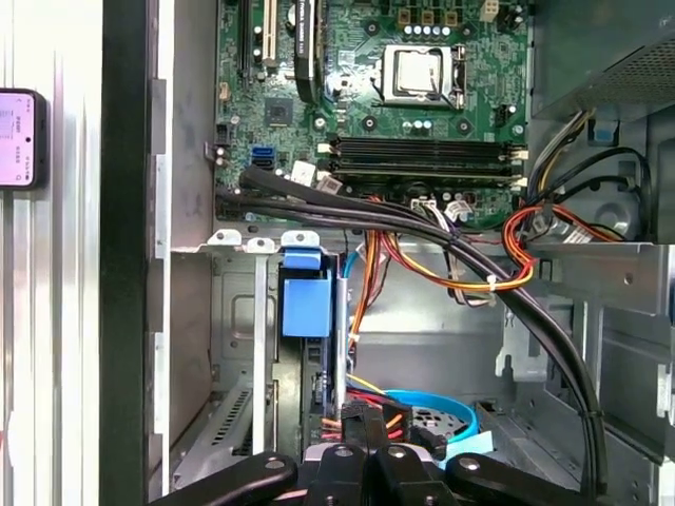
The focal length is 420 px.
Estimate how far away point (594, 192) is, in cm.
34.4
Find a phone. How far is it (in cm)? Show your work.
Position in the image: (19, 137)
Opposite edges: (24, 90), (24, 189)
Size in the image = 189 - 90 = 99 px
Physical size ~ 7.7 cm
Depth = focal length * physical size / size in the image = 420 * 7.7 / 99 = 32.7 cm
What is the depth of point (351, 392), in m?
0.231
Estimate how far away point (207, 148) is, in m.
0.307
